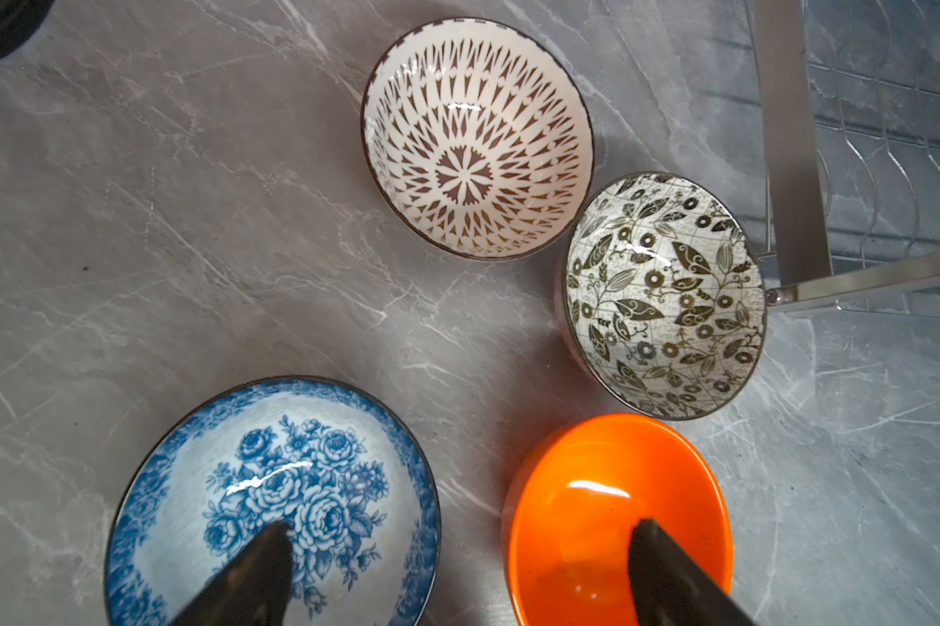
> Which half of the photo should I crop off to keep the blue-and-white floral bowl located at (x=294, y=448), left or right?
right
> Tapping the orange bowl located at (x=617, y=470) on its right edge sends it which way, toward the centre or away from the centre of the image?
toward the centre
